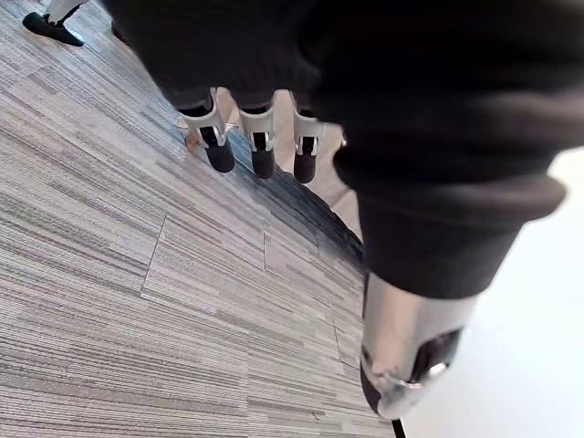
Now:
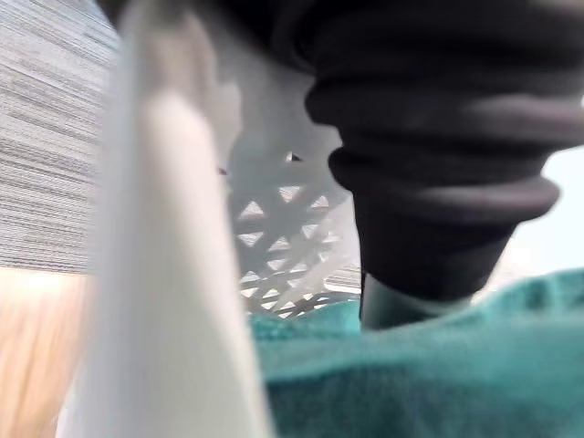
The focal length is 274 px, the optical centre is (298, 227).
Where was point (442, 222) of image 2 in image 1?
on the gripper
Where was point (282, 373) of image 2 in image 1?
out of view
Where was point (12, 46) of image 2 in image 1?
[72, 126]
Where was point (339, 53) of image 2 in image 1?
on the gripper
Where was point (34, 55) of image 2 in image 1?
[90, 137]
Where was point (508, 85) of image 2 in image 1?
on the gripper
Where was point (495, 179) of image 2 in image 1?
on the gripper
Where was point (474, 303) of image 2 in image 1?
on the gripper
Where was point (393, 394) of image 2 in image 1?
out of view
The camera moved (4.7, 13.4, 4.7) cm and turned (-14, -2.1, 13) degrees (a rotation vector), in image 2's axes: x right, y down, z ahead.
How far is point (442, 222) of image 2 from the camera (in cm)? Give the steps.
Match in image 1: it moves with the camera, so can't triangulate
Depth by eye ≈ 6.5 cm
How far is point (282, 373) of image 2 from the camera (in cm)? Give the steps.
Match in image 1: out of view, so can't triangulate
Depth by eye ≈ 6.0 cm
